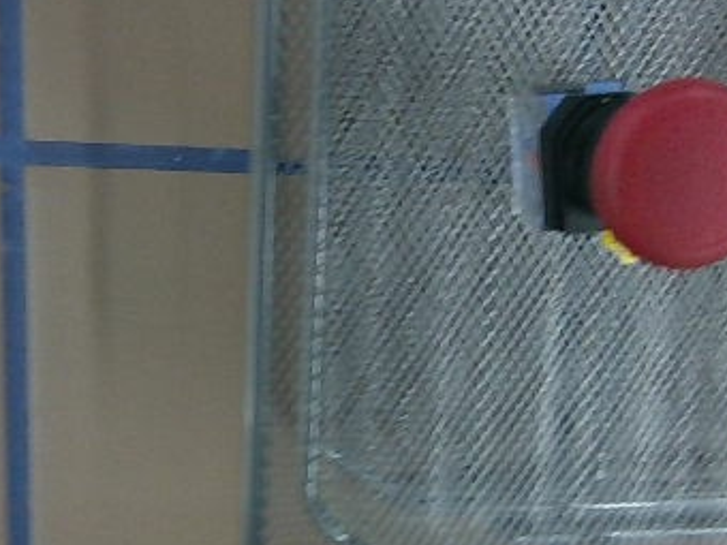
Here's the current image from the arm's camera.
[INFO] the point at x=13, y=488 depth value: 0.425 m
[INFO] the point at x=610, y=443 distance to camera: 0.430 m
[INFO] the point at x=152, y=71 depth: 0.402 m
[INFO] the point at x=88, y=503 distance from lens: 0.431 m
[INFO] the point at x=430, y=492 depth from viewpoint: 0.431 m
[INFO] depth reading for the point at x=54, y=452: 0.424 m
